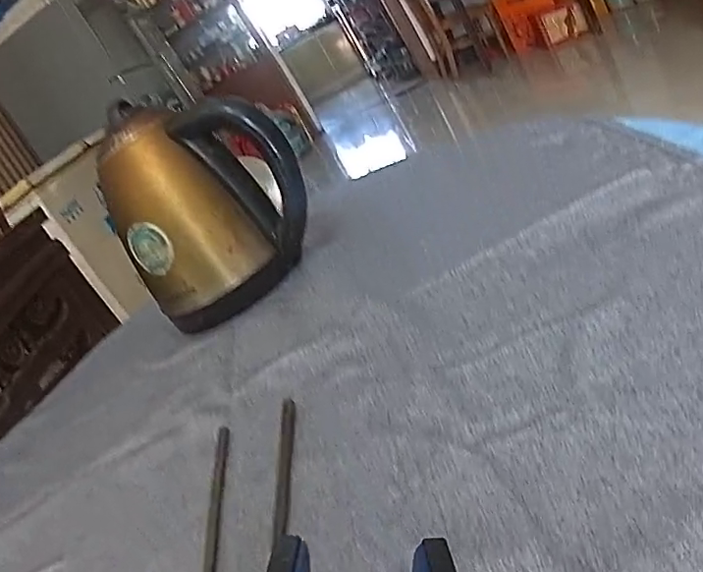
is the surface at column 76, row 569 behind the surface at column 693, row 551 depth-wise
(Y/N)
Y.
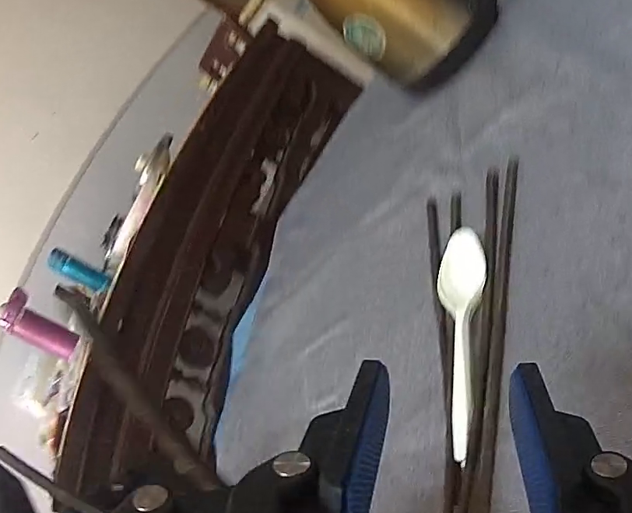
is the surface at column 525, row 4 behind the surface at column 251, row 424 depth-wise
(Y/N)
N.
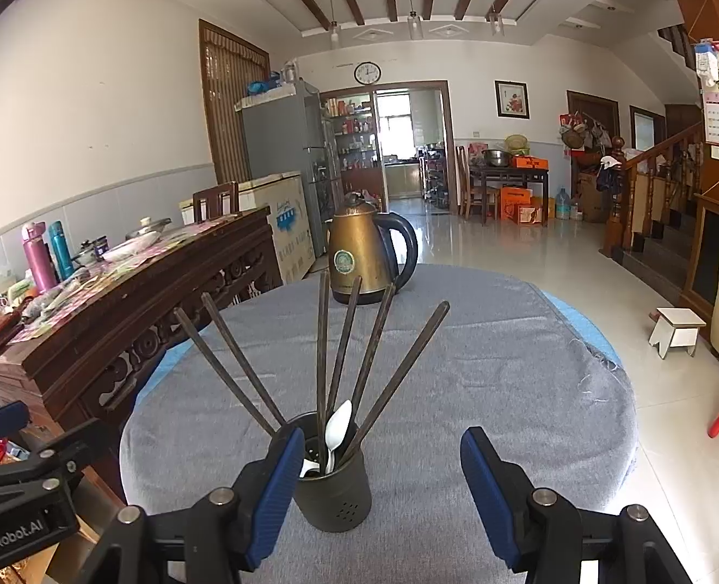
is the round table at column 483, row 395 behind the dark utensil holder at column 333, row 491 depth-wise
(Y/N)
Y.
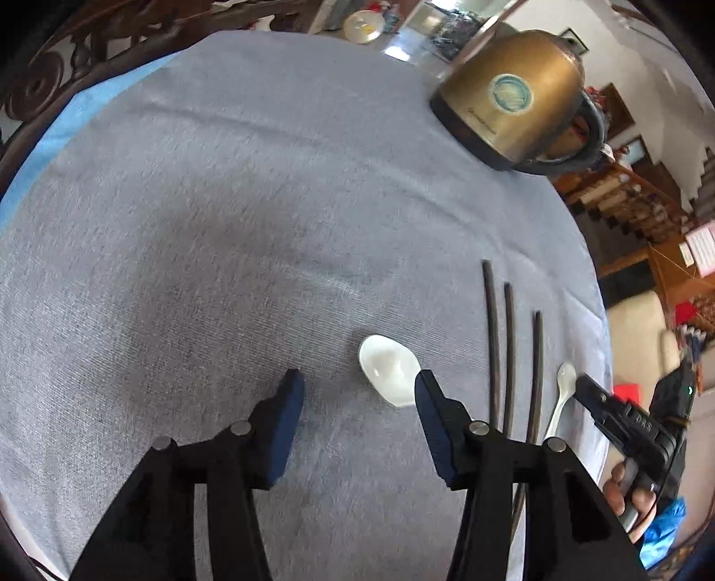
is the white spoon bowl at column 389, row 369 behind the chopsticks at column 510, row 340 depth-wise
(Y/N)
N.
